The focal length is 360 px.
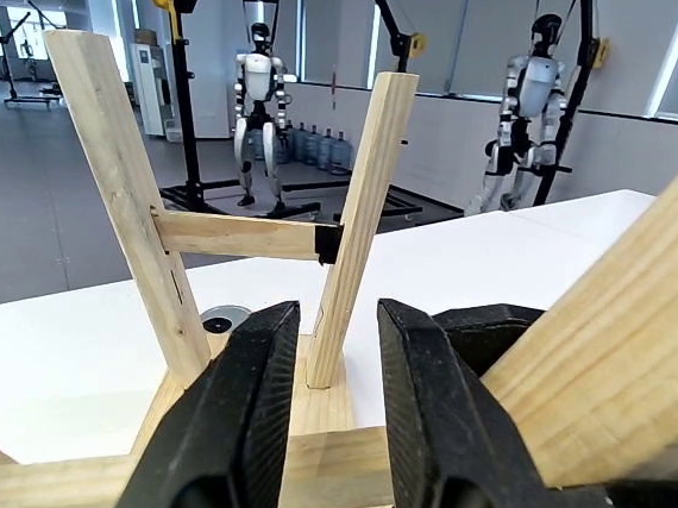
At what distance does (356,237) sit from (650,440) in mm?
171

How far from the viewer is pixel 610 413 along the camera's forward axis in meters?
0.07

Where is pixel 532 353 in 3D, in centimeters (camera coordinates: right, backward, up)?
(4.7, -8.6, -2.4)

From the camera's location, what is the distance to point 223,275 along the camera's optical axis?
0.40 m

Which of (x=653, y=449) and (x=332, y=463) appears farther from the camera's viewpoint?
(x=332, y=463)

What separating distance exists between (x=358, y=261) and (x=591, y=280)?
15.6cm

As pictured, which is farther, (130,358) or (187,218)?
(130,358)

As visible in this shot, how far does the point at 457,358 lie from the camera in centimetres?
6.9

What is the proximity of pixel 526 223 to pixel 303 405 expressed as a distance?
587mm

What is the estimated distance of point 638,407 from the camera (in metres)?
0.06

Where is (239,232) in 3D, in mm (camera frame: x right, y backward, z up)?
(-60, -219, 12)

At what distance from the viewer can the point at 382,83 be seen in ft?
0.62

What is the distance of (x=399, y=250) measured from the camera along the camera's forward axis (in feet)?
1.65

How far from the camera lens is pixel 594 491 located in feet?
0.21

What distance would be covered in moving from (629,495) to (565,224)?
73.8 cm

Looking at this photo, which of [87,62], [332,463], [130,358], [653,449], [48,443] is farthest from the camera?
[130,358]

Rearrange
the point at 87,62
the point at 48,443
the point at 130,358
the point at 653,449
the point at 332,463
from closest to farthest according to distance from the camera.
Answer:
the point at 653,449
the point at 332,463
the point at 87,62
the point at 48,443
the point at 130,358

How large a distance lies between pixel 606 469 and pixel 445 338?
3.9 cm

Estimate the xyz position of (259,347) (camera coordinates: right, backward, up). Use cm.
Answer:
(-1.6, -7.2, -1.9)

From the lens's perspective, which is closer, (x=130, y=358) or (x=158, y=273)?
(x=158, y=273)

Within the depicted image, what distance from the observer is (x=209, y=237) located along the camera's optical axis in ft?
0.72

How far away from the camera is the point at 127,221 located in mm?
199

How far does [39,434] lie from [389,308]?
25.4 cm
